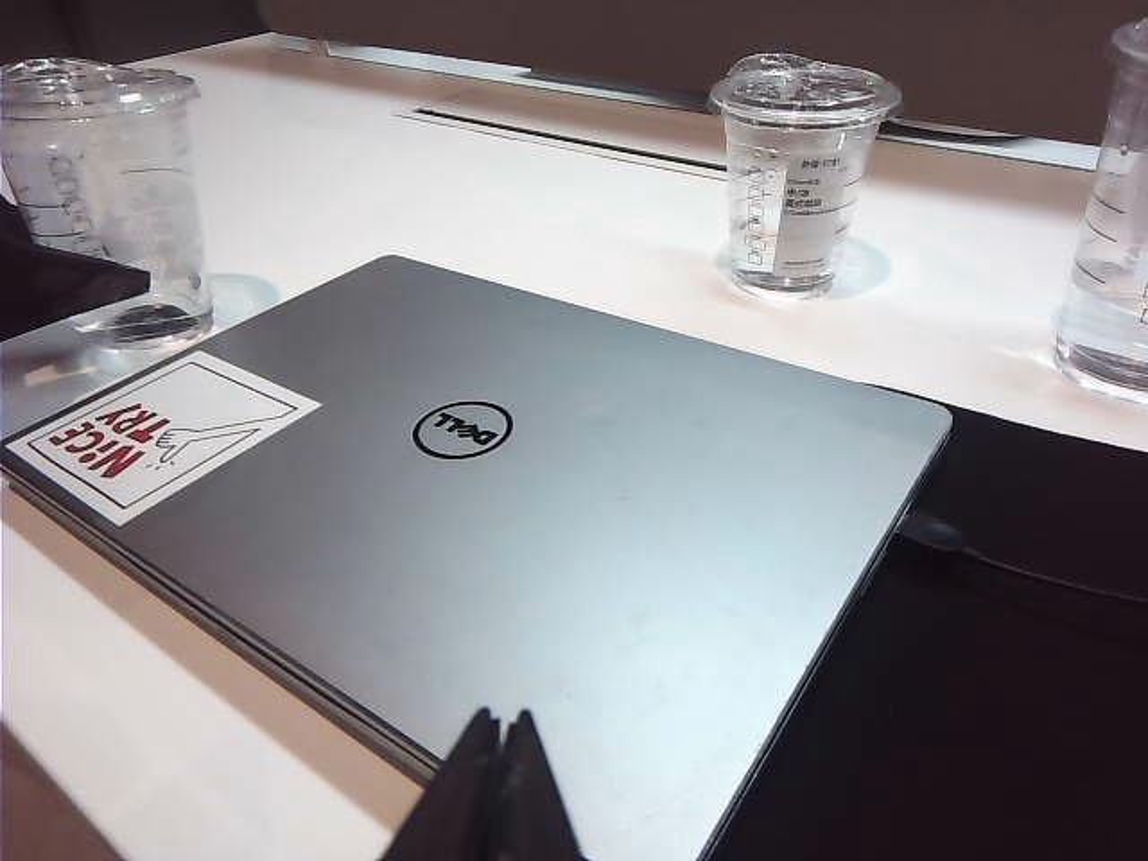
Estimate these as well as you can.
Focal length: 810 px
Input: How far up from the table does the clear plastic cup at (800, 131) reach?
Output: It stands 11.2 centimeters high.
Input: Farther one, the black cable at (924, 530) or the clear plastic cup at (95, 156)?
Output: The clear plastic cup sits farther back.
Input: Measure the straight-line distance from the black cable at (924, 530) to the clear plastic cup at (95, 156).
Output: It's about 37.7 centimeters.
